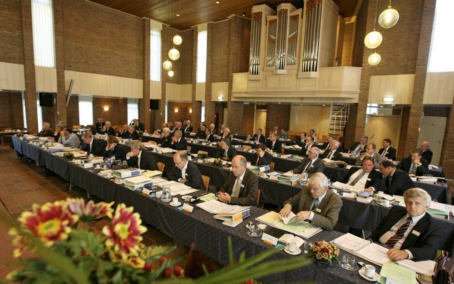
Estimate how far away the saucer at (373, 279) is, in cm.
204.9
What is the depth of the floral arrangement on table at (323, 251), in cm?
218.4
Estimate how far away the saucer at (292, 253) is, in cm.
234.8
